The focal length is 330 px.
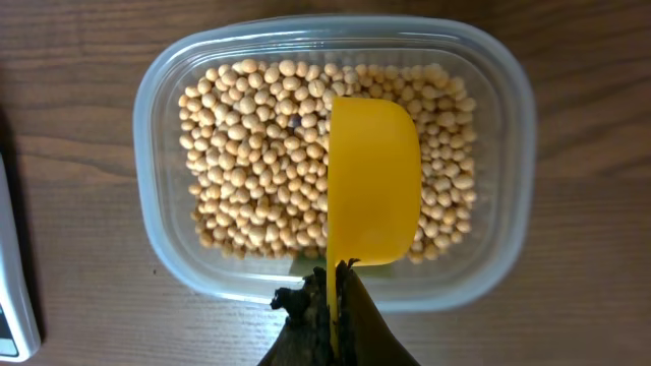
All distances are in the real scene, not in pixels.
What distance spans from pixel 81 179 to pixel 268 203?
159mm

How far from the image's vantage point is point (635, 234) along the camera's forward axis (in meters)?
0.191

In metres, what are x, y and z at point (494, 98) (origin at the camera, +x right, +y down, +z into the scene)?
(0.067, -0.033, 0.128)

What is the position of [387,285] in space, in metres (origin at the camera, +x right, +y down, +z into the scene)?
(0.029, 0.046, 0.147)

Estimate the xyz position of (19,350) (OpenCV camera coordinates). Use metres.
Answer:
(-0.223, 0.125, 0.242)

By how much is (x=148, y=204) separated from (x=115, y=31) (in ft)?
0.433

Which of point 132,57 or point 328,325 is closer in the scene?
point 328,325

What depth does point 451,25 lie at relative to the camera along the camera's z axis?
12.1 centimetres

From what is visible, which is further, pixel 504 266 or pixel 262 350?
pixel 262 350

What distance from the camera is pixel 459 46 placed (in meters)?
0.124

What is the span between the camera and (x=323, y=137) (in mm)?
150

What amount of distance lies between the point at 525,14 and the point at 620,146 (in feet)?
0.300

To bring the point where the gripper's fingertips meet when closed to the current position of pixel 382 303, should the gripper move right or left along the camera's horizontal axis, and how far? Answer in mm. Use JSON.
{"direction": "right", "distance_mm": 26}

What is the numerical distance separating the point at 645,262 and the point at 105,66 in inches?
13.86

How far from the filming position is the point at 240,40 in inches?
5.07

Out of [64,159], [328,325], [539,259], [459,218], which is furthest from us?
[64,159]

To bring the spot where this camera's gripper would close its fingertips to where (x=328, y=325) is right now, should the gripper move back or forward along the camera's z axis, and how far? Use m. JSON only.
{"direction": "back", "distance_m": 0.025}

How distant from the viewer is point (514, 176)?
0.414ft

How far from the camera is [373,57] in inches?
5.47

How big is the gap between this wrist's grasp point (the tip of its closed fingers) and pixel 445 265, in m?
0.076

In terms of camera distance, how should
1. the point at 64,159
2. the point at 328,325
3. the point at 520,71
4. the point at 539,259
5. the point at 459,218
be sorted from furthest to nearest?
the point at 64,159 → the point at 539,259 → the point at 459,218 → the point at 520,71 → the point at 328,325

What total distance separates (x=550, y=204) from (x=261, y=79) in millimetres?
179

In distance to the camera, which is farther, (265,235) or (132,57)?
(132,57)

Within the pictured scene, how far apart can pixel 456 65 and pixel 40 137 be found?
26.6 centimetres

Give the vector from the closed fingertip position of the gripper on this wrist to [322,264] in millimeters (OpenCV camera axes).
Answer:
(0, 5, 64)

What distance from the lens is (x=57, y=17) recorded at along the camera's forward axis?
208mm

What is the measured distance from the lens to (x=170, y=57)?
0.434ft
